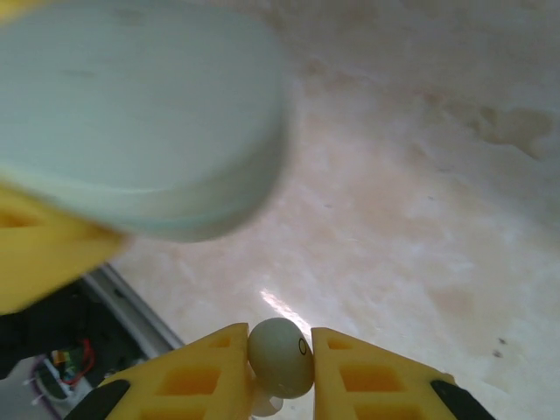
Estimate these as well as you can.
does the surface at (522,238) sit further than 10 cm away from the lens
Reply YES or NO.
YES.
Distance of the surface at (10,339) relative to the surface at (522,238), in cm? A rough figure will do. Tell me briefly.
distance from the surface at (522,238) to the surface at (10,339) is roughly 40 cm
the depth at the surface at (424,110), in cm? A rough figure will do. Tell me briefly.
The camera sees the surface at (424,110) at a depth of 24 cm.
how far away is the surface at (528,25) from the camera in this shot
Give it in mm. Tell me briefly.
The surface at (528,25) appears at a camera distance of 211 mm.
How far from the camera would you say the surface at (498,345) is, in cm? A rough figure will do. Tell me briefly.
In camera coordinates, the surface at (498,345) has a depth of 21 cm.
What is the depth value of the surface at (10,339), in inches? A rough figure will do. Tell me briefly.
The depth of the surface at (10,339) is 12 in.
